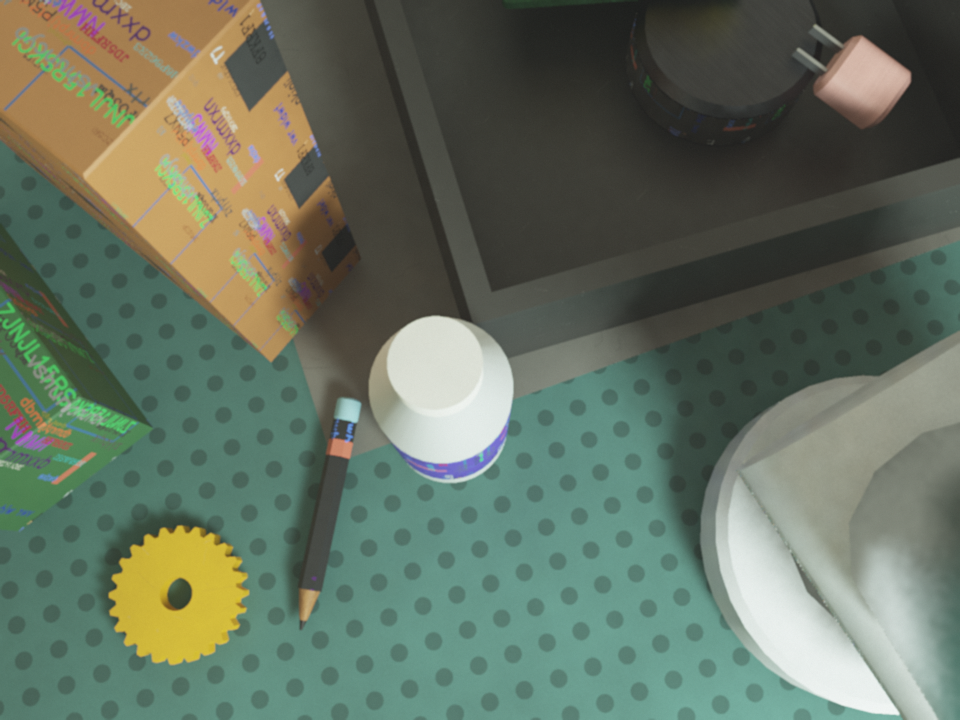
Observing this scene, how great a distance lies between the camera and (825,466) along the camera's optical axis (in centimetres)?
28.1

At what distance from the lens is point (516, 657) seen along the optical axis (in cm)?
38.8

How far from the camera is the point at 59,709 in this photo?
1.262ft

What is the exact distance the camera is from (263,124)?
10.84 inches

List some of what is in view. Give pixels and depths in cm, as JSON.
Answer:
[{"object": "bottle", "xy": [443, 397], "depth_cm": 28.5}, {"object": "plug", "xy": [856, 78], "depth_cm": 39.4}]

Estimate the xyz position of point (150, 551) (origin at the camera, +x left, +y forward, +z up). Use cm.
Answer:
(14.0, 39.0, -8.1)

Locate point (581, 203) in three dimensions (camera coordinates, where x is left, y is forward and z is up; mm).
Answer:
(-48, 430, 73)

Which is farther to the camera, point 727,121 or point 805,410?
point 727,121

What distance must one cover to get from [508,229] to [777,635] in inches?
8.23

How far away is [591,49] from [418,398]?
0.243 m

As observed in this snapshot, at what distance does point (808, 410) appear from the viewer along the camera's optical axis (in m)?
0.376

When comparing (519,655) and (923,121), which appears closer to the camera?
(519,655)

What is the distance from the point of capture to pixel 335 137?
1.449 ft

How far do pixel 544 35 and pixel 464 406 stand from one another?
0.774ft

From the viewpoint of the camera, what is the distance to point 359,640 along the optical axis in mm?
390

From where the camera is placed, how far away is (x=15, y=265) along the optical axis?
0.395m

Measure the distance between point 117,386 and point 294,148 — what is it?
0.164 metres

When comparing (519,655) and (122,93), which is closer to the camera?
(122,93)
